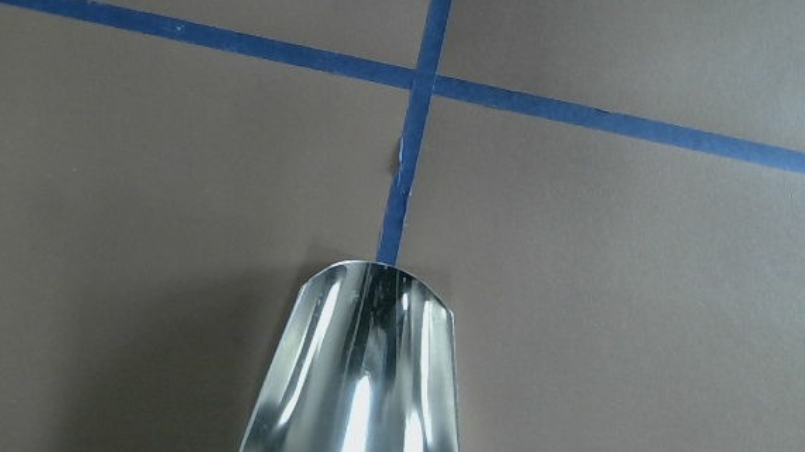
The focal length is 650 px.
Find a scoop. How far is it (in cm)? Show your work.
Location: (348, 442)
Edge pixels: (261, 392), (454, 392)
Size in the image = 454 - 261 = 193 px
True size: about 8.8 cm
Depth = focal length * true size / size in the image = 650 * 8.8 / 193 = 29.6 cm
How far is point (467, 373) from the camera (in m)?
0.315
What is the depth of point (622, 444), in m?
0.318
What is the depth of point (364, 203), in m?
0.311
